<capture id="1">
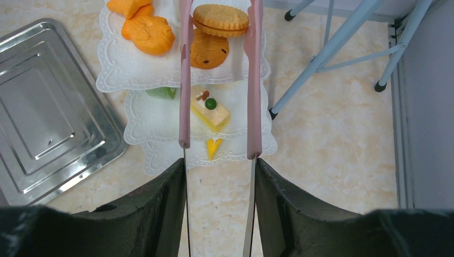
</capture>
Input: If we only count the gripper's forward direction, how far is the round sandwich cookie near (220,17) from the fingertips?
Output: About 10.8 cm
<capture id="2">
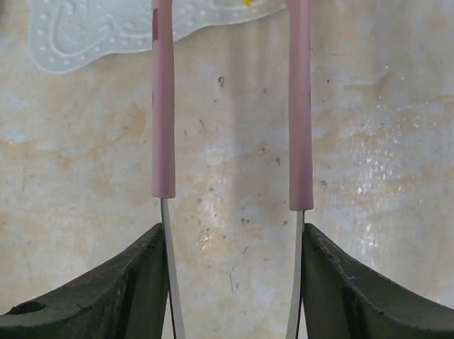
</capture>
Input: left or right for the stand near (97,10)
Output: Left
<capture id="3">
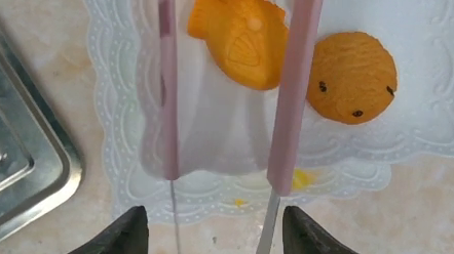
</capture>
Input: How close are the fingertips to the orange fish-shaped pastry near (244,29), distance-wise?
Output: About 7.6 cm
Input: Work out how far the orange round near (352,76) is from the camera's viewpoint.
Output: About 18.9 cm
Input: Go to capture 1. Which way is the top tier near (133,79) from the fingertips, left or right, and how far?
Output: Left 7.6 cm
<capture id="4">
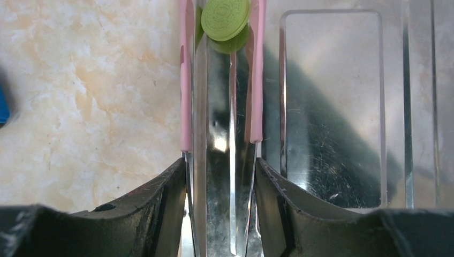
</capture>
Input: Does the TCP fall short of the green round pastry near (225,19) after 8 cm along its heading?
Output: Yep
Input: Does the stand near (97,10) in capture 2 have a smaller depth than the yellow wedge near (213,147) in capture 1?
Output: Yep
